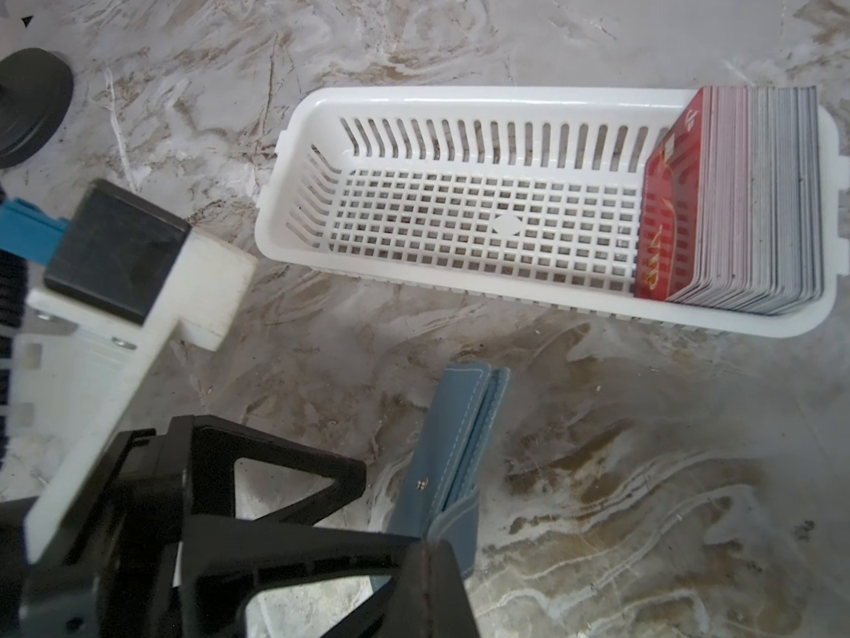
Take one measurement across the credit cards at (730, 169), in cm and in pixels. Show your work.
Actual span ≈ 8.8 cm
Edge pixels: (727, 310), (732, 87)
Span in the image = √((732 − 727)² + (310 − 87)²) = 223 px
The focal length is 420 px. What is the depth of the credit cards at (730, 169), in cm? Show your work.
Distance = focal length × actual span / span in the image = 420 × 8.8 / 223 = 16.6 cm
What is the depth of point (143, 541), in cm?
11.9
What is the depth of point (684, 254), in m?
0.171
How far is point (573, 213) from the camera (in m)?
0.239
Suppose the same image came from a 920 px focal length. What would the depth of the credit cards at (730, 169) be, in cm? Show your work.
Distance = focal length × actual span / span in the image = 920 × 8.8 / 223 = 36.3 cm
